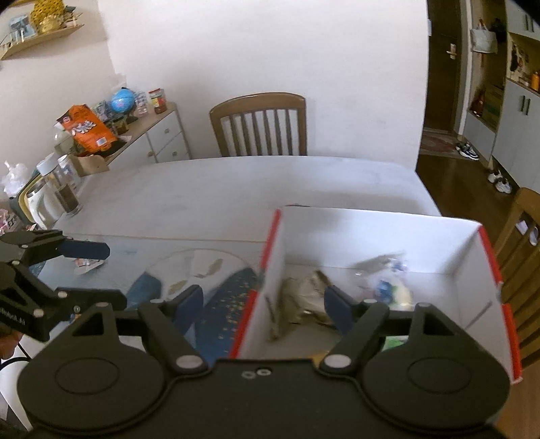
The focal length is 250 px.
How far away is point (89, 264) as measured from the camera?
0.426 meters

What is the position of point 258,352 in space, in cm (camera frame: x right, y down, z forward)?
(-0.8, 13.5, 25.8)

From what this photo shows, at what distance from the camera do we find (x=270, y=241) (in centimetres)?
27.9

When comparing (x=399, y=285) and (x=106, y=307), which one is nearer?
(x=106, y=307)

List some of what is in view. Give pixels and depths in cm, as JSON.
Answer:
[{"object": "red-and-white box", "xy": [371, 236], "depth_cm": 30.6}]

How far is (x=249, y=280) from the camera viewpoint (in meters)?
0.373

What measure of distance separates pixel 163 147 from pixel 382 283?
46.69 inches

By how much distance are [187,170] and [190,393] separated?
0.675 m

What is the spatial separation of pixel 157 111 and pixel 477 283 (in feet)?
4.718

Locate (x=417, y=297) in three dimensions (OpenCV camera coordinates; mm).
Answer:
(217, 94, 300)

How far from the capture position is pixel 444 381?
0.040m

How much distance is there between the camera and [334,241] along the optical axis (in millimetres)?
328

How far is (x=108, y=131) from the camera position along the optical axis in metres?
0.749

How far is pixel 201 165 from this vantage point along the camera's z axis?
66.3cm

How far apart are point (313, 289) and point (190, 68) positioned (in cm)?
123.9

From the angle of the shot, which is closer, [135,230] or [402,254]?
[402,254]

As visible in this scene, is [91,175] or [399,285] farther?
[91,175]

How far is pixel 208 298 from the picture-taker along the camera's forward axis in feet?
1.180
